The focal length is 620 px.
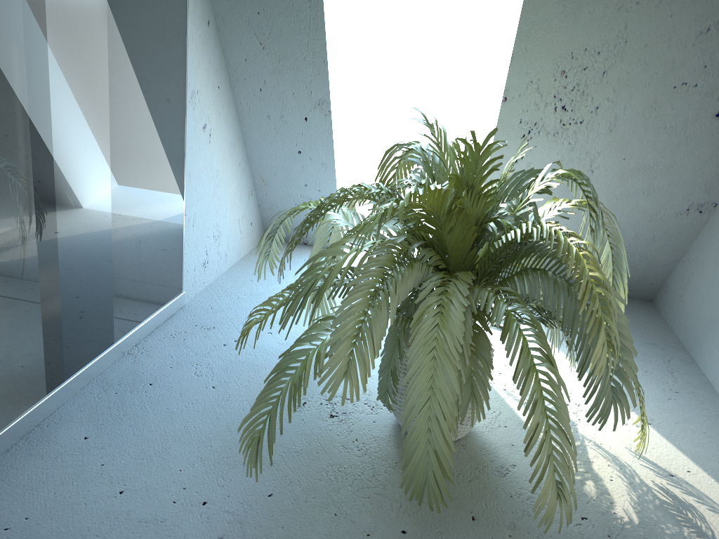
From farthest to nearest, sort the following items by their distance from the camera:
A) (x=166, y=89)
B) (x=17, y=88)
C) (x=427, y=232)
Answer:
(x=166, y=89), (x=427, y=232), (x=17, y=88)

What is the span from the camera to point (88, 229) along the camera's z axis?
172 cm

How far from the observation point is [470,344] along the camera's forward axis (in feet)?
4.94

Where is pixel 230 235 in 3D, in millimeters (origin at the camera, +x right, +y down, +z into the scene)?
(-587, -155, 2838)

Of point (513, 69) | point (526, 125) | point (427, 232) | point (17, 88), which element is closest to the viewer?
point (17, 88)

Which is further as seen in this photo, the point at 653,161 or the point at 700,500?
the point at 653,161

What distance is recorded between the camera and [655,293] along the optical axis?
3.06 meters

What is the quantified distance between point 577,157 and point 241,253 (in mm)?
1586

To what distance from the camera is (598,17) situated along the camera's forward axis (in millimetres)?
1978

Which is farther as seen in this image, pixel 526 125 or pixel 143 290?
pixel 526 125

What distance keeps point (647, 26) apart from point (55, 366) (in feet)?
6.67

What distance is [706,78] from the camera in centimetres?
207

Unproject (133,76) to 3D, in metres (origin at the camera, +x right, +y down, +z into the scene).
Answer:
(-0.66, -0.57, 1.82)

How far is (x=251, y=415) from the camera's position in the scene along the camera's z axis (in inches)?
53.1

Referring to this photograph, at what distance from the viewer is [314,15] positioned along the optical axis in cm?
219

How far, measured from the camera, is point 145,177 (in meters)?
1.98

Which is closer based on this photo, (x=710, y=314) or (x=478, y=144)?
(x=478, y=144)

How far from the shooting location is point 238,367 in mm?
2037

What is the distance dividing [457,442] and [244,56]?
1.63m

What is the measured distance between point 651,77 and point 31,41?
187cm

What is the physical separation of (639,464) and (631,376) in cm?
53

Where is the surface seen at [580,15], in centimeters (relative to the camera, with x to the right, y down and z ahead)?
(70, -81, 199)

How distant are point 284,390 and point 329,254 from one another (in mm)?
354
